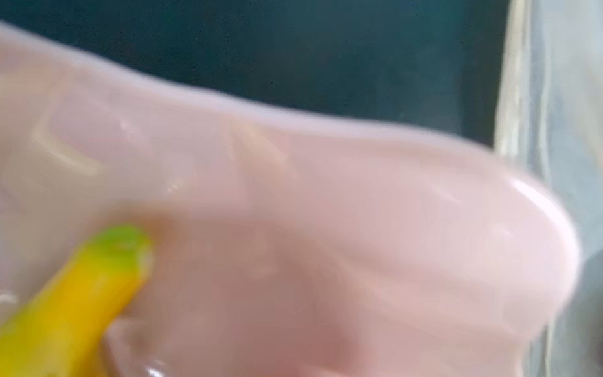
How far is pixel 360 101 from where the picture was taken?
0.116m

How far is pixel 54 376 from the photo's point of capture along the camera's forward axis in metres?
0.083

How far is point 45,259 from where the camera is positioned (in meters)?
0.099

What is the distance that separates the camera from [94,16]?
9.8 centimetres

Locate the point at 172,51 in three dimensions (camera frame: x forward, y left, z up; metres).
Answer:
(0.104, 0.030, 0.029)

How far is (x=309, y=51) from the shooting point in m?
0.110

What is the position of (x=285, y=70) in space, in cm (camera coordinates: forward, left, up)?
(11.0, 0.4, 2.6)

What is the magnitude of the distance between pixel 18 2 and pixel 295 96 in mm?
64

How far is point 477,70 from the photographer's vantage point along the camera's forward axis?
0.120m

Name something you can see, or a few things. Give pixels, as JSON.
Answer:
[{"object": "pink scalloped plate", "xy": [325, 236]}]

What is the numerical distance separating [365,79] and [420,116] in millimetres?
18

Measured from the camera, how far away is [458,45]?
0.117m

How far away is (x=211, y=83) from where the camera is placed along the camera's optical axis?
0.107 m
